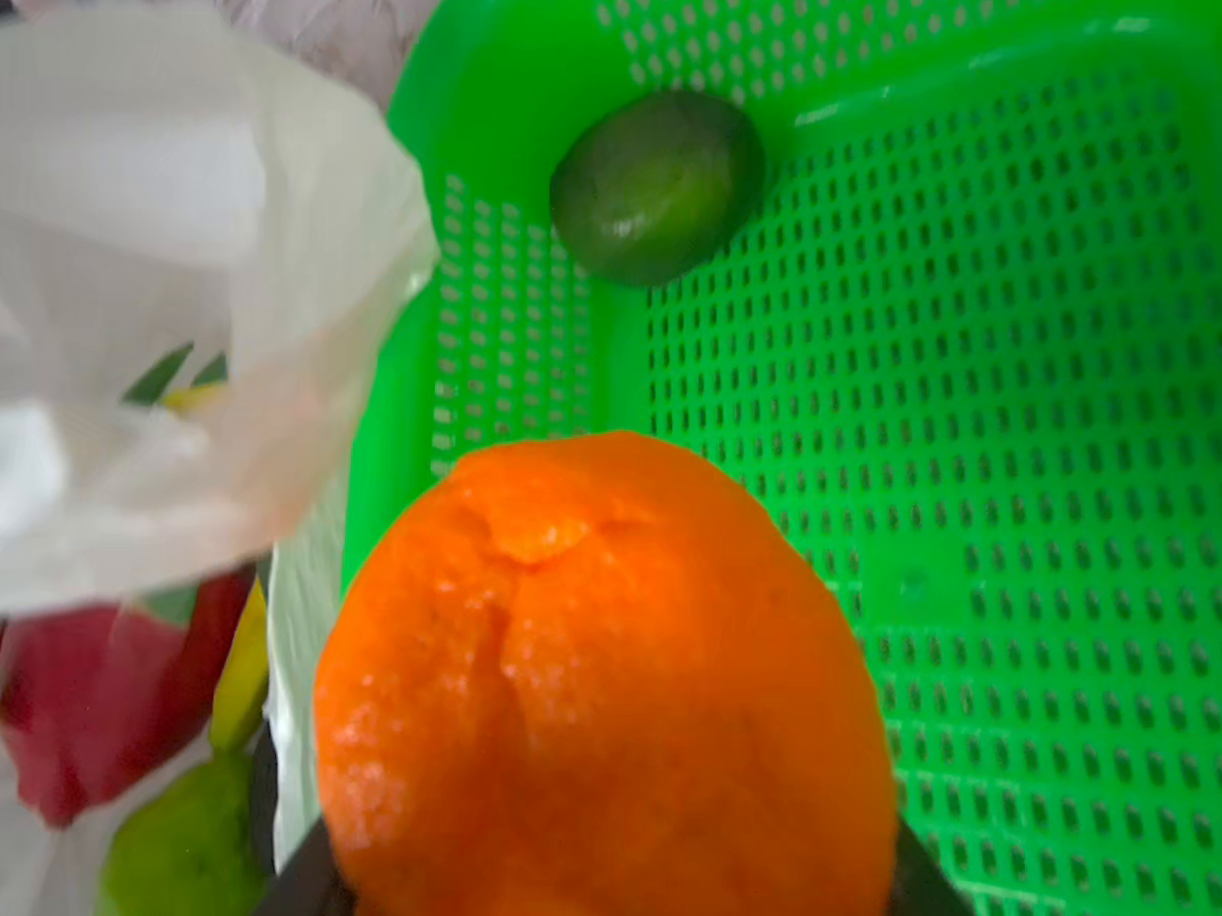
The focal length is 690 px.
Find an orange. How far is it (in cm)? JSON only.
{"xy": [606, 763], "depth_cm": 6.0}
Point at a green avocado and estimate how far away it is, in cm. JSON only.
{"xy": [655, 187], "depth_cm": 22.2}
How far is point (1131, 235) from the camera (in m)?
0.194
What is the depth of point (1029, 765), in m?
0.181
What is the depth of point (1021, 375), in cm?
20.1
